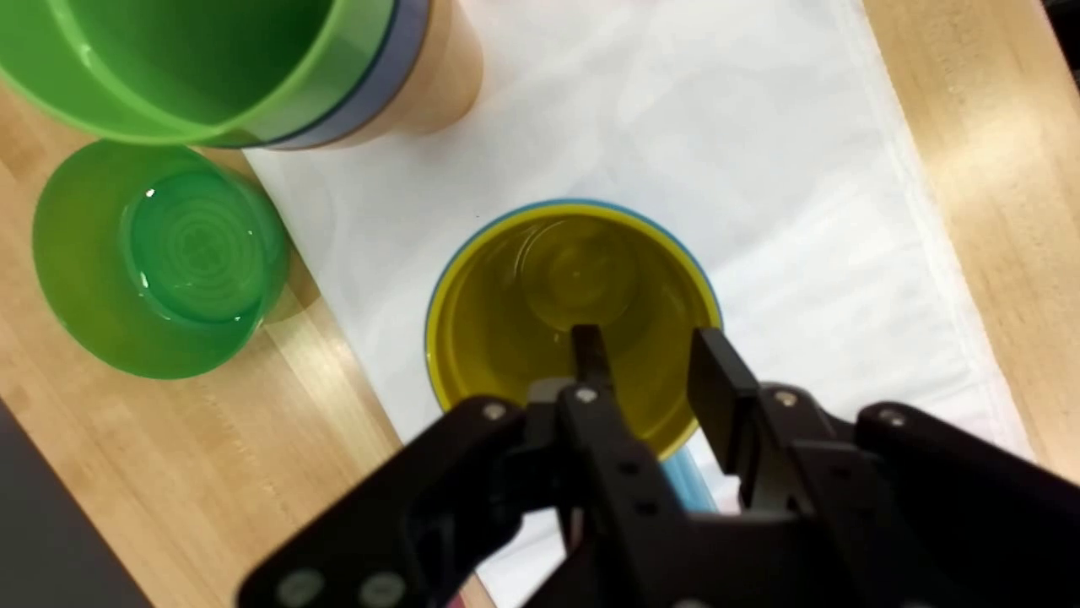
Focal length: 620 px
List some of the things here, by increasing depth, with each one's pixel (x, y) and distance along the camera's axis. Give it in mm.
green cup: [217, 73], 186 mm
white cloth: [772, 138], 310 mm
green cup: [160, 263], 350 mm

